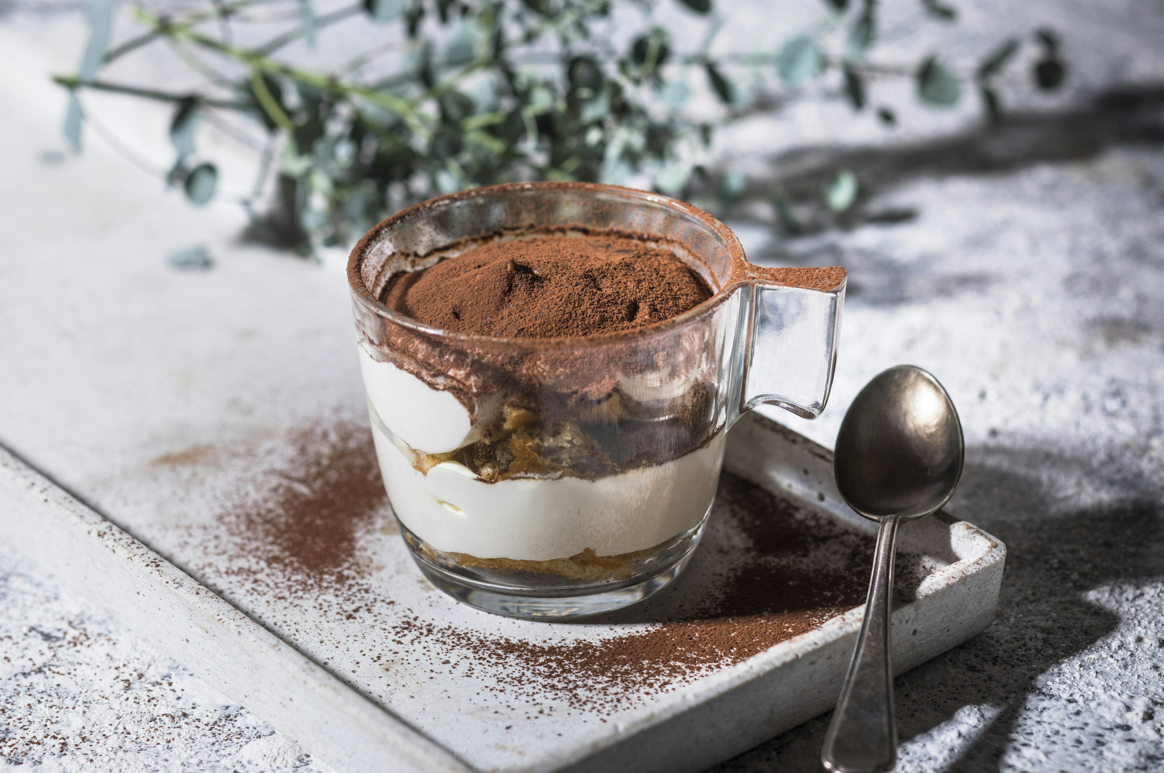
What's the length of the vector from the white cream layer at (547, 504) to the cocoa powder topping at (550, 288)? In inches, please.
That's roughly 1.8 inches.
What's your best estimate of how long the cocoa powder topping is? In inches, please.
Roughly 2.7 inches at its longest.
Can I get the width of the spoon bowl at (900, 446)? In inches, please.
My estimate is 1.2 inches.
I'm wondering whether the glass mug is less wide than 3 inches.
no
What distance is there between the rim of glass cup at (544, 342) and the spoon bowl at (900, 446)? In inches, please.
4.2 inches or so.
